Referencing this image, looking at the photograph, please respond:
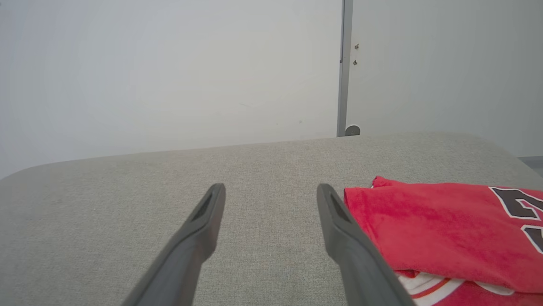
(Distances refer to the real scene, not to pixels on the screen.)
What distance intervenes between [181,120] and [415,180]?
58.6 cm

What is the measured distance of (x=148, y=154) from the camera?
0.51 metres

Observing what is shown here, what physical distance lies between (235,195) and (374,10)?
56.0 cm

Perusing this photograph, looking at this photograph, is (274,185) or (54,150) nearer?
(274,185)

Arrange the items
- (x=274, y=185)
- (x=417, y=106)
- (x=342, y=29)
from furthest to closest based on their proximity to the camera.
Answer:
(x=417, y=106)
(x=342, y=29)
(x=274, y=185)

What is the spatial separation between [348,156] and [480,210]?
0.19 meters

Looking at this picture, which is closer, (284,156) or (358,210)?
(358,210)

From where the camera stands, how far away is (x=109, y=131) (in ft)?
2.29

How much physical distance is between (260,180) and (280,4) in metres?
0.40

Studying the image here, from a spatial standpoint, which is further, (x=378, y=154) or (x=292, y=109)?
(x=292, y=109)

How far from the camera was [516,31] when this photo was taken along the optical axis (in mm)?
569

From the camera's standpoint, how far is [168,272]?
0.07 m

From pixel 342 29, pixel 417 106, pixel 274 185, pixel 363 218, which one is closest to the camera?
pixel 363 218

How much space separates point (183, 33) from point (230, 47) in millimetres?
117

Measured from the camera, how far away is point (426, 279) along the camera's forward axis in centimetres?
21.7

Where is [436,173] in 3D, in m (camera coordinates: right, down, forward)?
(0.243, 0.030, 0.343)

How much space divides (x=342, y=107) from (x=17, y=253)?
0.71m

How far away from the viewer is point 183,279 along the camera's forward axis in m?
0.07

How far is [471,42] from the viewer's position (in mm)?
590

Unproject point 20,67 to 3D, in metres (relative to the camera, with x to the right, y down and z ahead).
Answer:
(-0.694, -0.236, 0.598)

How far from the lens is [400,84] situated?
65.7 cm

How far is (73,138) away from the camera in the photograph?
0.72 meters

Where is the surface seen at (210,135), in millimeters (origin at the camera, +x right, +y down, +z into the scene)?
(-180, -53, 687)
